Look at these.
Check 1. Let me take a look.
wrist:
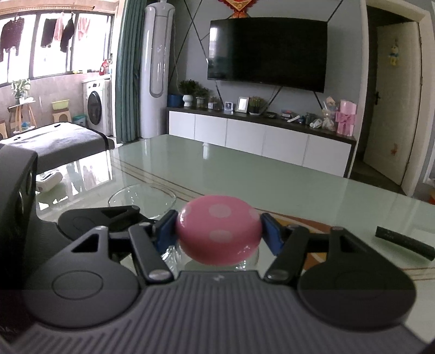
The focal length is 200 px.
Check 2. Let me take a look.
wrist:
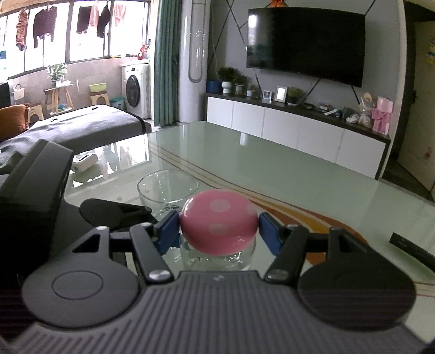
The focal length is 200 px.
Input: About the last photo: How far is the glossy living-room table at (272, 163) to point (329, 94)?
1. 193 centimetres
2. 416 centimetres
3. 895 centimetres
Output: 1. 193 centimetres
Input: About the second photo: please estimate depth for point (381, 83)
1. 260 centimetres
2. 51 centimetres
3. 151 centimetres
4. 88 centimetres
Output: 3. 151 centimetres
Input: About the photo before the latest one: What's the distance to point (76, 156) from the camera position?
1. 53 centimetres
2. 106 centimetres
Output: 2. 106 centimetres
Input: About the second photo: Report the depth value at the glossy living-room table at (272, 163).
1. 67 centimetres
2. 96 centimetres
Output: 1. 67 centimetres
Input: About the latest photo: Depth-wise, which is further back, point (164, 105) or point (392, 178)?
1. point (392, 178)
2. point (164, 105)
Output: 2. point (164, 105)
